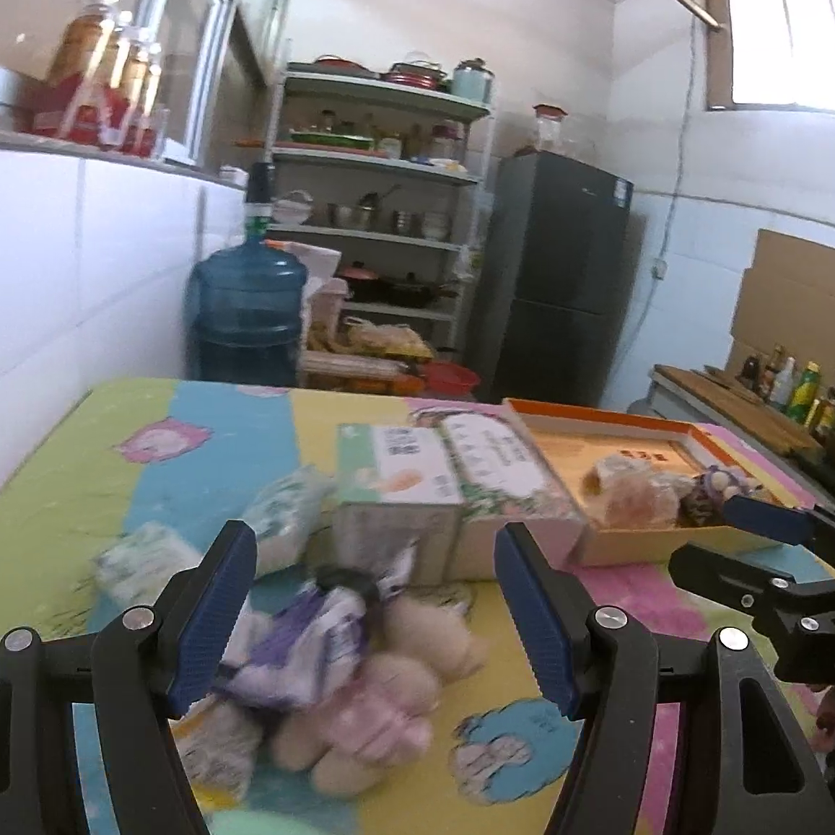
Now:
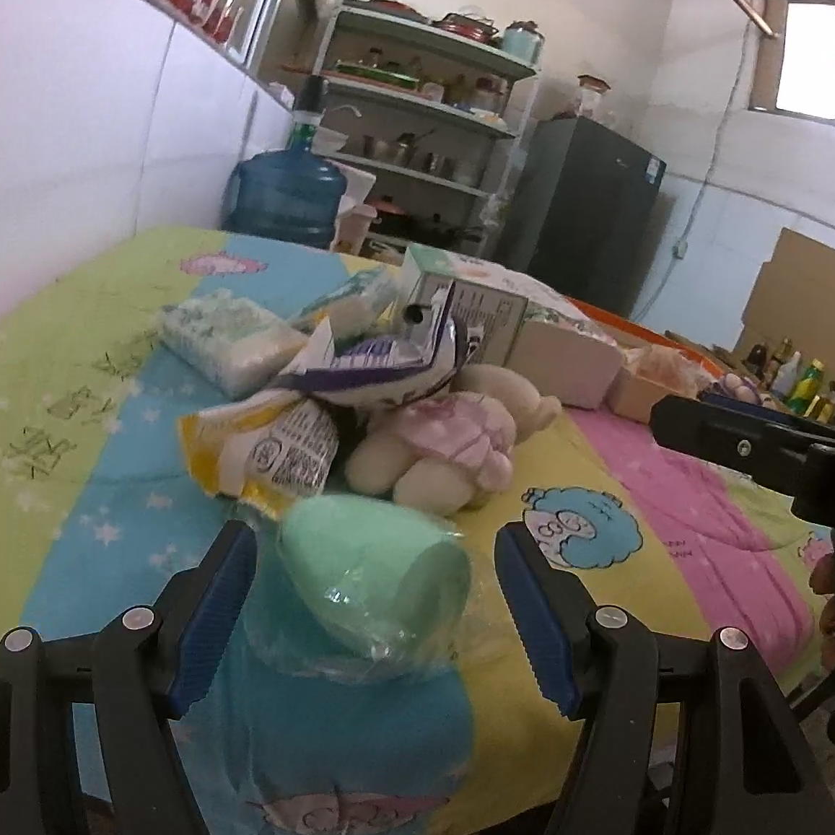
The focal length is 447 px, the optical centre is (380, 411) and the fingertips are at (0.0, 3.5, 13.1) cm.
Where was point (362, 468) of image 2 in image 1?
[284, 747]
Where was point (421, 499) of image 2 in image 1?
[333, 784]
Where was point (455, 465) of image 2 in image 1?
[362, 759]
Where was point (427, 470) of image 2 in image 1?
[337, 761]
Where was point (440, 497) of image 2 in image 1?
[350, 783]
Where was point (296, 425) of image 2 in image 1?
[216, 734]
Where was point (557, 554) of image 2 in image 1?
[483, 791]
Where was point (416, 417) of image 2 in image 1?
[330, 702]
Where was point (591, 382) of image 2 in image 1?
[552, 545]
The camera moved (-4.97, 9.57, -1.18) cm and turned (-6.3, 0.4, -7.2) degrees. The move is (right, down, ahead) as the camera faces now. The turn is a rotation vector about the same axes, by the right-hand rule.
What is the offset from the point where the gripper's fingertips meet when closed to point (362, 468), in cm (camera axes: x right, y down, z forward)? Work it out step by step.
Match in image 1: (284, 747)
Lens distortion: too large to triangulate
Depth by eye ~ 16.4 cm
Right of the camera = (x - centre x) * depth / focal length = (362 - 380) * 16.4 / 447 = -0.7 cm
Down from the camera = (y - centre y) * depth / focal length = (468 - 411) * 16.4 / 447 = 2.1 cm
Offset = (right, down, depth) - fingertips = (-0.7, 2.1, 16.4) - (0.0, 3.5, 13.1) = (-0.7, -1.4, 3.3) cm
Between the fingers? no
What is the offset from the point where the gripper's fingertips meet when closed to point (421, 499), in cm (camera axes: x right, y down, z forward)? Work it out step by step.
Match in image 1: (333, 784)
Lens distortion: too large to triangulate
Depth by eye ~ 15.1 cm
Right of the camera = (x - centre x) * depth / focal length = (421 - 380) * 15.1 / 447 = 1.4 cm
Down from the camera = (y - centre y) * depth / focal length = (499 - 411) * 15.1 / 447 = 3.0 cm
Offset = (right, down, depth) - fingertips = (1.4, 3.0, 15.1) - (0.0, 3.5, 13.1) = (1.4, -0.5, 2.0) cm
Between the fingers? no
